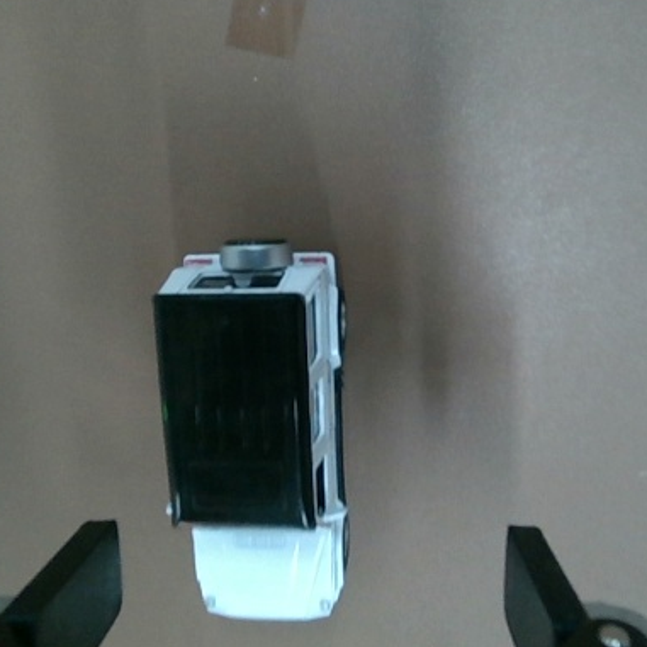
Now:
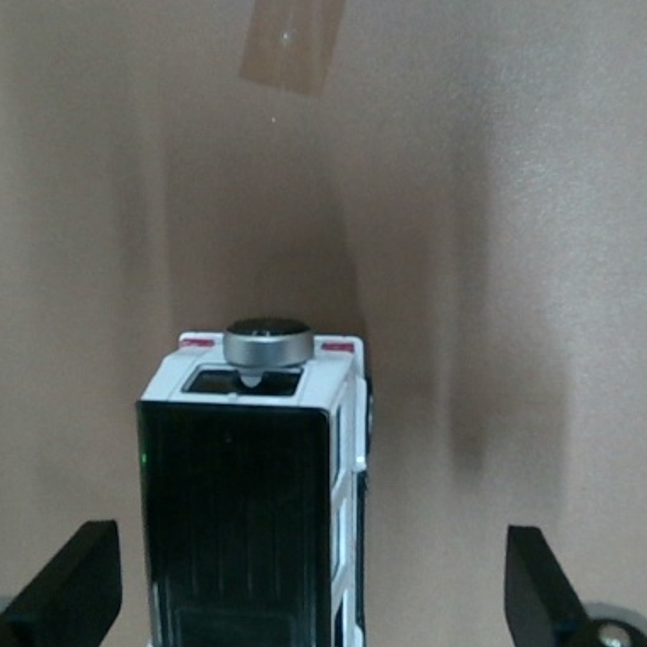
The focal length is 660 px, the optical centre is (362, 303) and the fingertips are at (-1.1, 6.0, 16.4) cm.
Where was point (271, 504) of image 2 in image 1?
[261, 371]
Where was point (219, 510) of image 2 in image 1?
[221, 379]
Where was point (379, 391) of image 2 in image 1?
[351, 312]
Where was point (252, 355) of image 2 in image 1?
[243, 261]
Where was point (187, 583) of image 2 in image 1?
[196, 441]
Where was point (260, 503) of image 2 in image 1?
[252, 371]
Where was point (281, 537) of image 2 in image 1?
[270, 400]
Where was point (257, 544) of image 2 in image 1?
[251, 406]
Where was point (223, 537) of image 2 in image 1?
[223, 401]
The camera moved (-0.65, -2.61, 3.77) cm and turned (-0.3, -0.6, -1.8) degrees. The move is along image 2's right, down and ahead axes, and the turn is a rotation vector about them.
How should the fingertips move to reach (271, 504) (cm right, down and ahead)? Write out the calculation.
Match in image 1: (261, 371)
Lens distortion: small
Without the rotation = (261, 371) rotated by (0.3, 0.6, 1.8) degrees = (266, 364)
Shift in y = 364 - 504 = -140 px
Pixels from centre = 364 - 303 = 61 px
Depth = (focal length * move down - pixels from centre * move ahead) / shift = (660 * (-2.61) - 61 * 3.77) / (-140) = (-1722.6 - 229.97) / (-140) = -1952.57 / (-140) = 13.9 cm
Right of the camera = (x - centre x) * depth / focal length = (271 - 362) * 13.9 / 660 = -1.9 cm
Down from the camera = (y - centre y) * depth / focal length = (504 - 303) * 13.9 / 660 = 4.2 cm
Offset = (right, down, depth) - fingertips = (-1.9, 4.2, 13.9) - (-1.1, 6.0, 16.4) = (-0.8, -1.8, -2.5) cm
Between the fingers? no
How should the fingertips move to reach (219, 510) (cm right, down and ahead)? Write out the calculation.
Match in image 1: (221, 379)
Lens distortion: small
Without the rotation = (221, 379) rotated by (0.3, 0.6, 1.8) degrees = (226, 371)
Shift in y = 371 - 510 = -139 px
Pixels from centre = 371 - 303 = 68 px
Depth = (focal length * move down - pixels from centre * move ahead) / shift = (660 * (-2.61) - 68 * 3.77) / (-139) = (-1722.6 - 256.36) / (-139) = -1978.96 / (-139) = 14.2 cm
Right of the camera = (x - centre x) * depth / focal length = (219 - 362) * 14.2 / 660 = -3.1 cm
Down from the camera = (y - centre y) * depth / focal length = (510 - 303) * 14.2 / 660 = 4.5 cm
Offset = (right, down, depth) - fingertips = (-3.1, 4.5, 14.2) - (-1.1, 6.0, 16.4) = (-2.0, -1.5, -2.2) cm
Between the fingers? maybe
